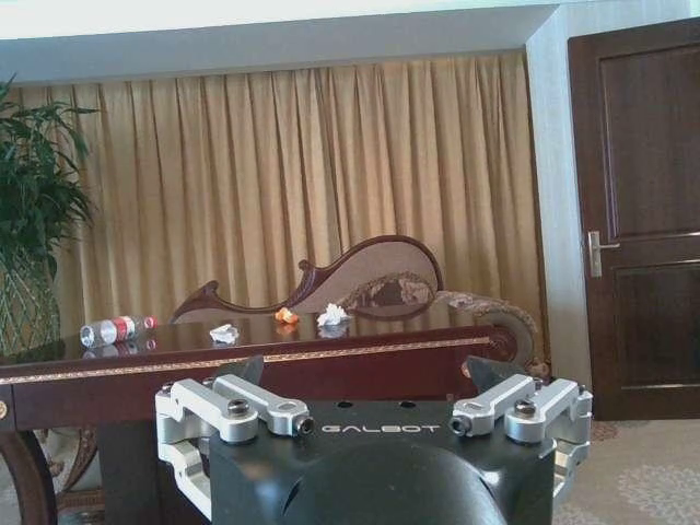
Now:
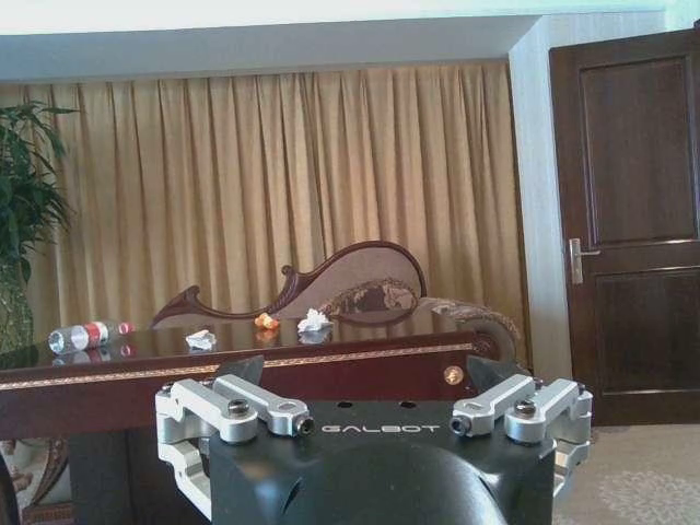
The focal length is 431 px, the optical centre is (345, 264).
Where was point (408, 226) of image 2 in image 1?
[424, 221]
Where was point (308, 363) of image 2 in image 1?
[328, 356]
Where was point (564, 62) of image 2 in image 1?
[583, 52]
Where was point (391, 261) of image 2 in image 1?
[407, 256]
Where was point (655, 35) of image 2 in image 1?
[679, 21]
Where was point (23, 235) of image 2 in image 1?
[49, 232]
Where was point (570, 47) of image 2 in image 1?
[589, 36]
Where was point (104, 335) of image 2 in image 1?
[131, 329]
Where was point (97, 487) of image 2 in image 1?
[125, 474]
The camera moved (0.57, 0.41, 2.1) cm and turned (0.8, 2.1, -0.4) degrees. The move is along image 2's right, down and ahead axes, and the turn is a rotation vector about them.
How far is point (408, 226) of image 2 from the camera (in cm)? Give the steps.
In image 1: (424, 221)
Lens distortion: small
With the camera's turn undone = (424, 221) rotated by (-0.8, -2.1, 0.4) degrees = (408, 228)
Disparity in y = 228 - 226 = 2 px, too small to triangulate
Estimated depth ≈ 317.8 cm
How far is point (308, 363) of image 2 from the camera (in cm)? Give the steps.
In image 1: (328, 356)
Lens distortion: small
With the camera's turn undone = (328, 356) rotated by (-0.8, -2.1, 0.4) degrees = (311, 362)
Disparity in x = 311 - 308 = 3 px, too small to triangulate
Estimated depth ≈ 94.7 cm
